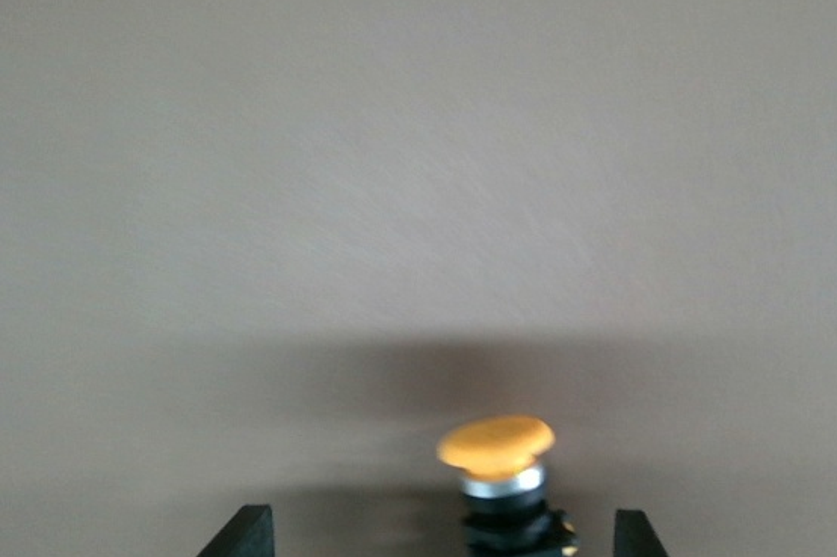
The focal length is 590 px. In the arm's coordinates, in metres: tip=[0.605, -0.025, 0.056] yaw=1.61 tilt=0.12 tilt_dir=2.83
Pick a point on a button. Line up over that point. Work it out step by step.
Button: pixel (508, 538)
Spot straight below the gripper: (450, 470)
Offset right in the picture ~ 0.020 m
Offset up in the picture ~ -0.020 m
Picture right, in the arm's axes = (cos(yaw), sin(yaw)) = (cos(1.61), sin(1.61)) = (-0.039, 0.999)
Picture up, in the arm's axes = (-sin(yaw), cos(yaw)) = (-0.999, -0.039)
Move = offset right * picture right + offset up * picture up = 0.020 * (-0.039, 0.999) + (-0.020) * (-0.999, -0.039) = (0.019, 0.021) m
New position = tip + move = (0.605, -0.025) + (0.019, 0.021) = (0.624, -0.004) m
Length of the move = sqrt(0.019**2 + 0.021**2) = 0.028 m
Already lined up (within 0.02 m)? 0.028 >= 0.02, so no
